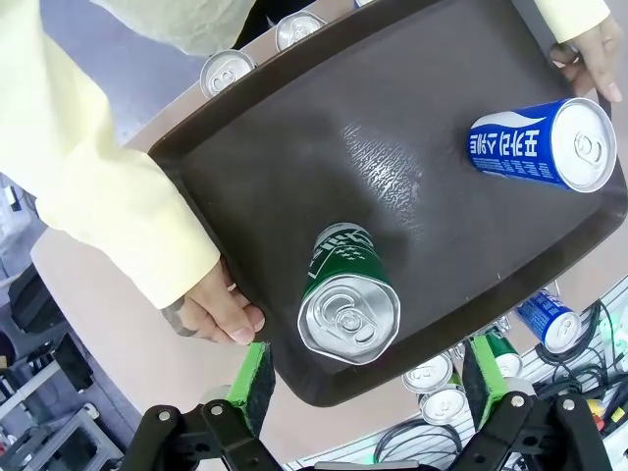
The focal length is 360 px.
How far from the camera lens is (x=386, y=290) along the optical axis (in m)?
0.169

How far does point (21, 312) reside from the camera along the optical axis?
1252 mm

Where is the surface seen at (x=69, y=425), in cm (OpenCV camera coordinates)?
(-140.6, 106.5, 150.2)

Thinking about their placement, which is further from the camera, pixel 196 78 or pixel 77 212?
pixel 196 78

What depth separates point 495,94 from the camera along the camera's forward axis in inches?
10.06

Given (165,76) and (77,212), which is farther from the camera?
(165,76)

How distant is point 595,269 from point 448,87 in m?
0.412

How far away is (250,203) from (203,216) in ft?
0.148

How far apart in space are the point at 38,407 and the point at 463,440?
9.092ft

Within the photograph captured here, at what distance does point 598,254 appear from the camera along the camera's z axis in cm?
42.8

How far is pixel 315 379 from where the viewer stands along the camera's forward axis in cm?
33.8

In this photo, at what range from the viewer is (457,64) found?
0.252 metres

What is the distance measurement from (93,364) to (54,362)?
30.4 cm

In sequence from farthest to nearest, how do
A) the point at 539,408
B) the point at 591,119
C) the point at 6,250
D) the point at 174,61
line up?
1. the point at 6,250
2. the point at 174,61
3. the point at 591,119
4. the point at 539,408

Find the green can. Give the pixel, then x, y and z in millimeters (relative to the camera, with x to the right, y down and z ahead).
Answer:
(348,295), at (17, 27, 169)

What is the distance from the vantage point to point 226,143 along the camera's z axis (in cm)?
28.3

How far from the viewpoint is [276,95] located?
0.885 feet

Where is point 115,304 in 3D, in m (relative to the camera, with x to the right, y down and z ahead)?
(-0.320, 0.104, 0.509)
